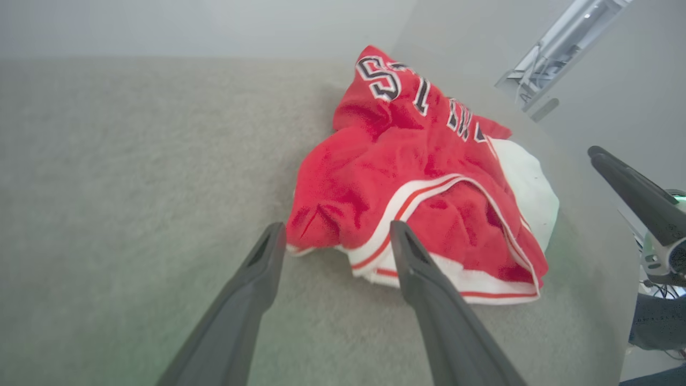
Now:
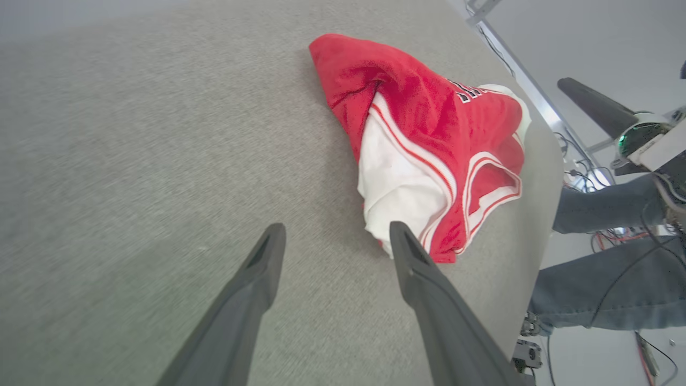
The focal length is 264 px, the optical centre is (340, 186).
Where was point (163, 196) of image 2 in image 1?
[264, 143]
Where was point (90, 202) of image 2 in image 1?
[210, 131]
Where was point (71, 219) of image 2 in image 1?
[193, 138]
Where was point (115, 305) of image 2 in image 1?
[202, 207]
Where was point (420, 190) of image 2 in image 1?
moved
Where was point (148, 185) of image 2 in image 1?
[255, 133]
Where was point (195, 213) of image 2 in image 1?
[286, 162]
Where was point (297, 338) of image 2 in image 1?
[356, 303]
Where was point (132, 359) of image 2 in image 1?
[199, 257]
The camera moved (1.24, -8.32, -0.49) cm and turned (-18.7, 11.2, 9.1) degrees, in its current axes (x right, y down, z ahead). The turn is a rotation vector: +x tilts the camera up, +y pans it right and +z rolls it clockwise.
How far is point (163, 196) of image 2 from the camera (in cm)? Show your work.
Match in image 1: (264, 143)
Lens distortion: small
With the camera's turn undone = (264, 143) rotated by (18.7, -11.2, -9.1) degrees = (176, 58)
Disparity in y = 58 - 196 = -138 px
Pixels from centre = 58 - 186 = -128 px
Depth = (focal length * move down - pixels from centre * move ahead) / disparity = (264 * (-8.32) - (-128) * (-0.49)) / (-138) = (-2196.48 - 62.72) / (-138) = -2259.2 / (-138) = 16.4 cm
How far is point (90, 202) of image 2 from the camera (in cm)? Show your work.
Match in image 1: (210, 131)
Lens distortion: too large to triangulate
Depth ~ 14.7 cm
